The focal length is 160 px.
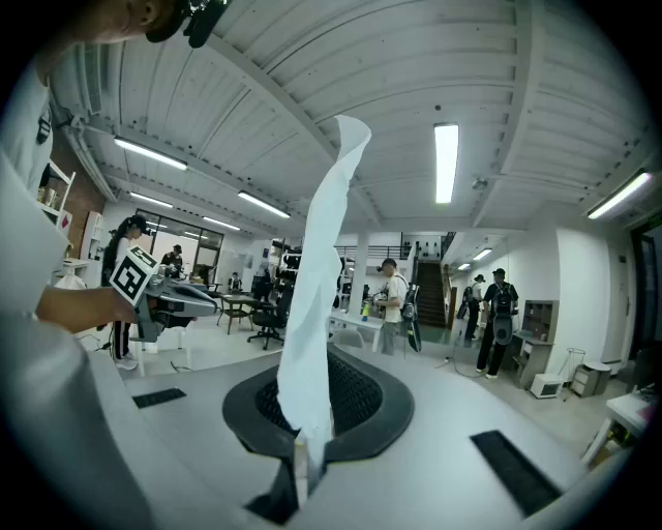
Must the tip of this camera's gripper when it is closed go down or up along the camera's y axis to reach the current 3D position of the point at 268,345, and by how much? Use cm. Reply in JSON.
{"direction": "down", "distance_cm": 128.6}

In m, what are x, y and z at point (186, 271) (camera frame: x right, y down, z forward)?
(-4.942, 0.145, 4.317)

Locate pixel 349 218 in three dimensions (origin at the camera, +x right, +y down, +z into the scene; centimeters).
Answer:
(49.5, -121.2, 378.1)

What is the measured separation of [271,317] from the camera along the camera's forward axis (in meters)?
2.574

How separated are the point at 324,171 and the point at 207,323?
356.5 centimetres

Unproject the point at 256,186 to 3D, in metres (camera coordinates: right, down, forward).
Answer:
(-1.442, -1.591, 2.720)

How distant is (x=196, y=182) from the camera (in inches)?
98.89

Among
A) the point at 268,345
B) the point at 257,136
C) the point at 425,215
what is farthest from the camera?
the point at 425,215

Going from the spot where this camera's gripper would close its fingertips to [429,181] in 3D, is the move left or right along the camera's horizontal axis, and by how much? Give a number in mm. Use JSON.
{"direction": "right", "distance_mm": 1487}

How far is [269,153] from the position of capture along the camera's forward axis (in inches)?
72.26

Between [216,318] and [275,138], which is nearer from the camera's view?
[275,138]

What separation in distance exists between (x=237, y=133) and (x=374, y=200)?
2451mm

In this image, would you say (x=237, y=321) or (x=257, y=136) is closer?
(x=257, y=136)

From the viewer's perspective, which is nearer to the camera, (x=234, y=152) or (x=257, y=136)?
(x=257, y=136)

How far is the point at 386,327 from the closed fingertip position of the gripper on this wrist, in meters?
2.220

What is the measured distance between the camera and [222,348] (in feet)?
6.439

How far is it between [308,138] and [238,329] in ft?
11.027

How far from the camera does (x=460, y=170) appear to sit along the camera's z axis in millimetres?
1488

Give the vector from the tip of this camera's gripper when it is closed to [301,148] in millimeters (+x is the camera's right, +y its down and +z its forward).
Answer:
(-350, -1587, 1609)

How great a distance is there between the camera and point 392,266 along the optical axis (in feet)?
6.765

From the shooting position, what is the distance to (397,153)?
157.4 cm

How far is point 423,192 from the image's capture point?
218.3cm

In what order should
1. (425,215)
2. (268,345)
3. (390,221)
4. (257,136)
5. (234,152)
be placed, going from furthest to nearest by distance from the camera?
(390,221)
(425,215)
(268,345)
(234,152)
(257,136)

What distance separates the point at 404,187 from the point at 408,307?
1837 mm

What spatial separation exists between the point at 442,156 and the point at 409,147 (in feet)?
1.837

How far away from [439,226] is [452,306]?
2698 mm

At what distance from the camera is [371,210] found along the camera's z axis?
2.915 m
